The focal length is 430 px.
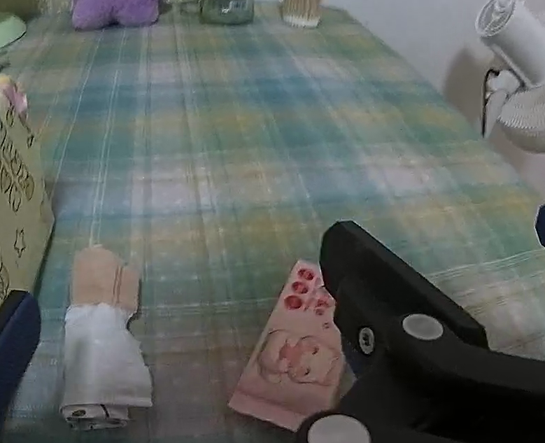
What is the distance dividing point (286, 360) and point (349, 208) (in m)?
0.122

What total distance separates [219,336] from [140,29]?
0.445 metres

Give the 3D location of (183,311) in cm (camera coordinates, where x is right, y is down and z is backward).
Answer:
(-4.2, 4.4, -20.3)

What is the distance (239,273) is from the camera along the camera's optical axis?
0.225 meters

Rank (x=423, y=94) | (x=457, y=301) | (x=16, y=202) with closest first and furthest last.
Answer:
(x=16, y=202)
(x=457, y=301)
(x=423, y=94)

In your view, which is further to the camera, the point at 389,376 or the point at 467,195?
the point at 467,195

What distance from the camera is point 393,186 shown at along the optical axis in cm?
29.6

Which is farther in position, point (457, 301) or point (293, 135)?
point (293, 135)

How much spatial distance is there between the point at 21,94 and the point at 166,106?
0.183 m

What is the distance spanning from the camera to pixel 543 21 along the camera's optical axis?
0.625m

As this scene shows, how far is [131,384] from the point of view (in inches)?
6.06

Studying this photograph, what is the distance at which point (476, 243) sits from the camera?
0.260 m

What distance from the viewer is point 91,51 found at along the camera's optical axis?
1.419 feet

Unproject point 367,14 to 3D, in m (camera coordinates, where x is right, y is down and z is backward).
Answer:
(0.179, -0.351, -0.678)

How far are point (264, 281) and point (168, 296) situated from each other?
0.050 meters

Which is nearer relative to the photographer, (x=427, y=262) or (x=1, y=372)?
(x=1, y=372)

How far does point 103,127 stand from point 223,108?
10.2 centimetres

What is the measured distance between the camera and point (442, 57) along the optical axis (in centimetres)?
76.5

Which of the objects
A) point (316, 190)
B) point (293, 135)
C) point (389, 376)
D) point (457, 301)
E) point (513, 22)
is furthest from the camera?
point (513, 22)

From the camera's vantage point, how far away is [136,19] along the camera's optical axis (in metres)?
0.497

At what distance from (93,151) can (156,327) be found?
0.158 metres

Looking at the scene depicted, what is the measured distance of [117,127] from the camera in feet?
1.037

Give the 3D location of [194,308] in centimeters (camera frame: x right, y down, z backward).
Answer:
(-3.7, 4.3, -20.5)
